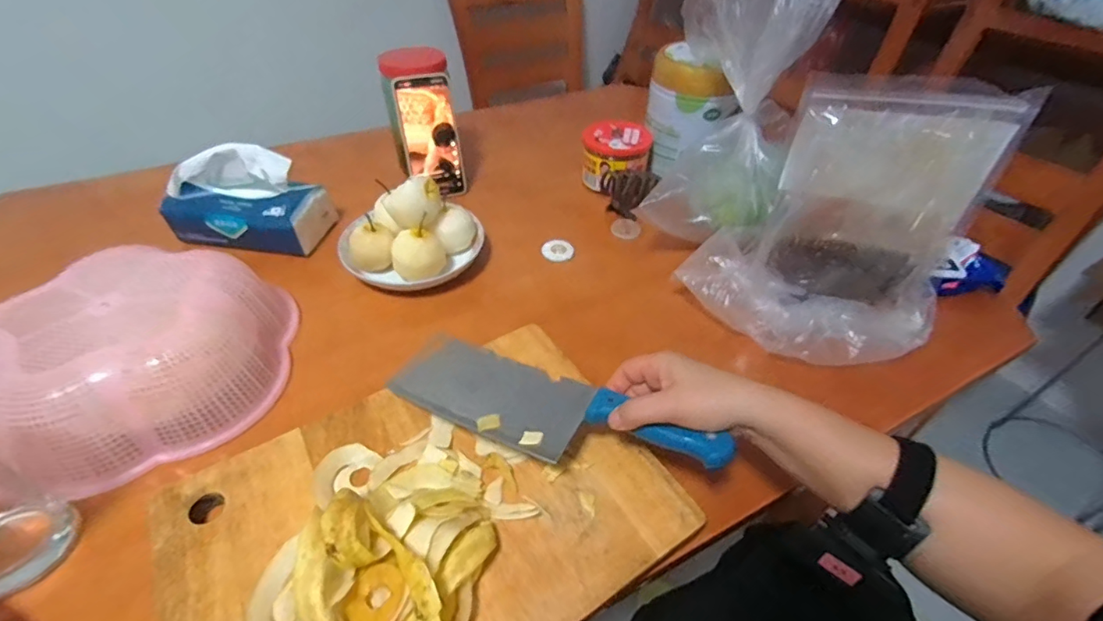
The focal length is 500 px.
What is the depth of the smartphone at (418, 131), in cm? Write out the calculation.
Edges: (423, 74), (445, 196)
True span across the line of sight ≈ 17.6 cm
Span in the image = √((445 - 423)² + (196 - 74)²) = 124 px
Distance from the camera = focal length · true span / span in the image = 500 · 17.6 / 124 = 71.0 cm
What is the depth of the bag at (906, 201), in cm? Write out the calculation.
Edges: (766, 264), (1048, 87)
True span across the line of sight ≈ 33.8 cm
Span in the image = √((1048 - 766)² + (264 - 87)²) = 333 px
Distance from the camera = focal length · true span / span in the image = 500 · 33.8 / 333 = 50.8 cm
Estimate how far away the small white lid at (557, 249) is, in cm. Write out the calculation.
Edges: (540, 250), (574, 250)
True span across the line of sight ≈ 4.5 cm
Span in the image = 574 - 540 = 34 px
Distance from the camera = focal length · true span / span in the image = 500 · 4.5 / 34 = 66.2 cm
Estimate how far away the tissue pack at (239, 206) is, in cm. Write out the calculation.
Edges: (164, 194), (339, 215)
True span across the line of sight ≈ 22.3 cm
Span in the image = √((339 - 164)² + (215 - 194)²) = 176 px
Distance from the camera = focal length · true span / span in the image = 500 · 22.3 / 176 = 63.4 cm
